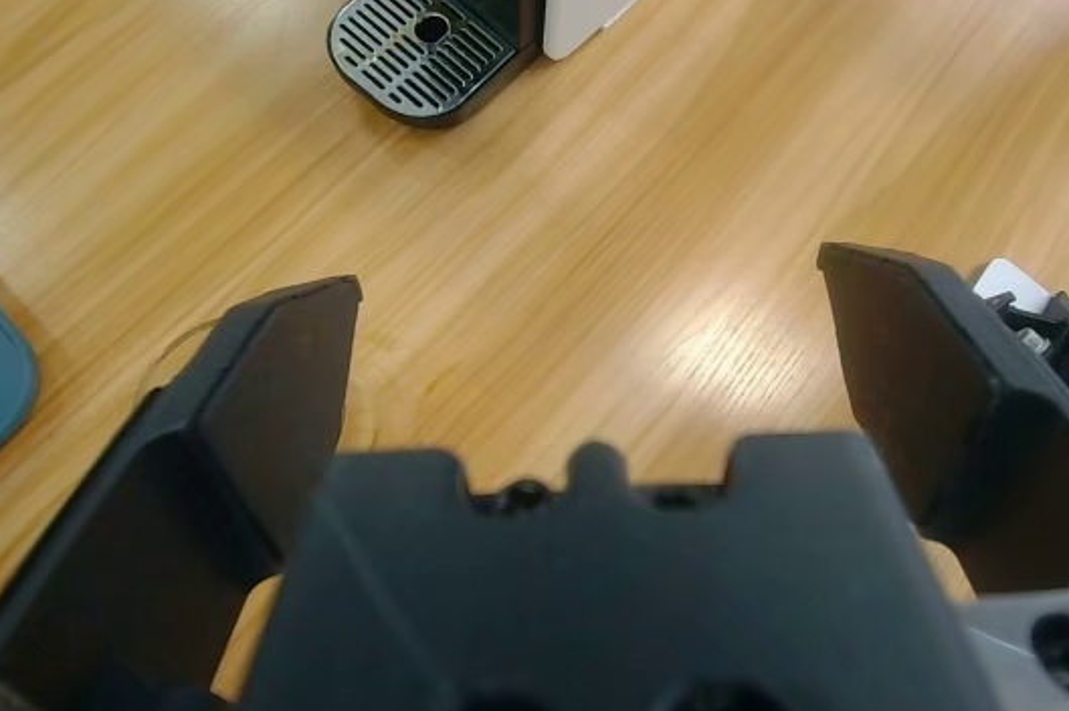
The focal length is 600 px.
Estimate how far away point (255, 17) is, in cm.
33.9
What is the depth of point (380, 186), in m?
0.326
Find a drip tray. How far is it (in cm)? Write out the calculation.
Pixel: (407, 41)
Opposite edges: (353, 0), (472, 97)
Apparent span = √((472 - 353)² + (97 - 0)²) = 154 px
Actual span ≈ 8.2 cm
Depth = focal length · actual span / apparent span = 600 · 8.2 / 154 = 31.9 cm
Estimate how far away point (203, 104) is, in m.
0.323
